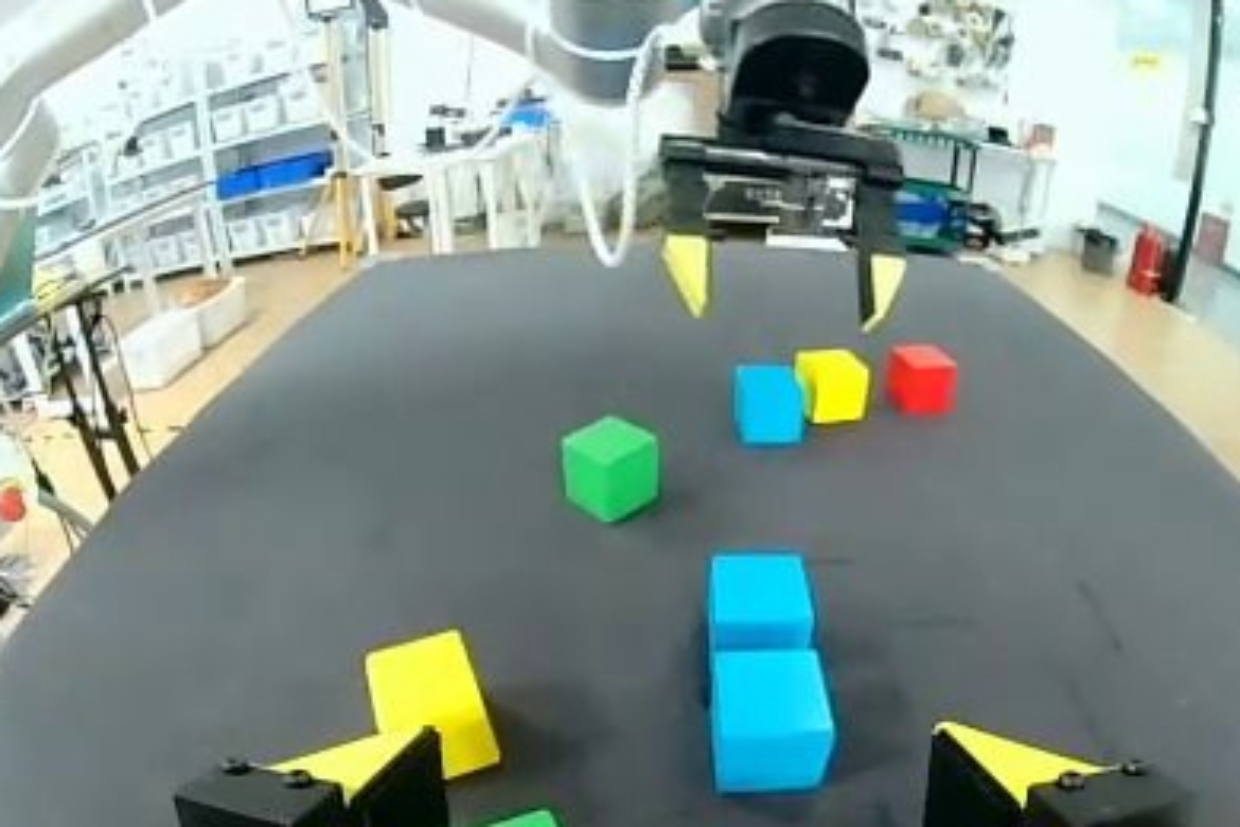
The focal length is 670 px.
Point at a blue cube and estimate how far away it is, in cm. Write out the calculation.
Pixel: (771, 704)
Edge pixels: (713, 720), (831, 720)
Apparent span = 831 - 713 = 118 px
Real span ≈ 3.1 cm
Depth = focal length * real span / apparent span = 670 * 3.1 / 118 = 17.6 cm
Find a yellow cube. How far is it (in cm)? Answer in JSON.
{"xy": [424, 688], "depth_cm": 16.6}
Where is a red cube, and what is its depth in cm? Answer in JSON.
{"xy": [920, 370], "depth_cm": 35.9}
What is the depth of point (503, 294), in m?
0.53
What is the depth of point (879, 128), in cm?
360.8
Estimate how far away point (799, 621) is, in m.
0.20
